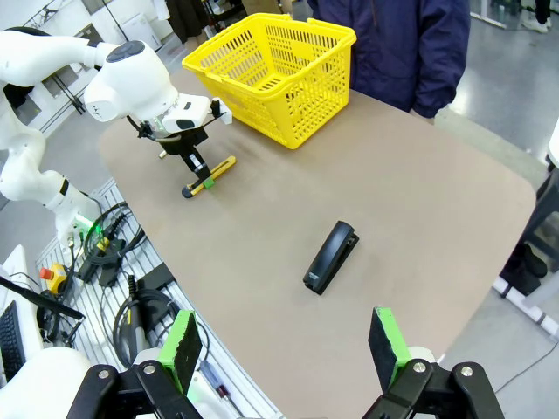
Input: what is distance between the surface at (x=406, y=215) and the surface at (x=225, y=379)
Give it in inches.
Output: 19.1 in
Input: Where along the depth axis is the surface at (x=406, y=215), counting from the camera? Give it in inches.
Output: 20.7 in
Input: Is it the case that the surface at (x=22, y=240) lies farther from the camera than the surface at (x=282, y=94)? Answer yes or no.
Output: yes
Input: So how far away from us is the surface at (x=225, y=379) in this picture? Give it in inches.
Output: 23.5 in
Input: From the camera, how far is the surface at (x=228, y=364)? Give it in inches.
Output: 24.2 in
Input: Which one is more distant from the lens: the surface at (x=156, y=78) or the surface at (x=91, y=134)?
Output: the surface at (x=91, y=134)
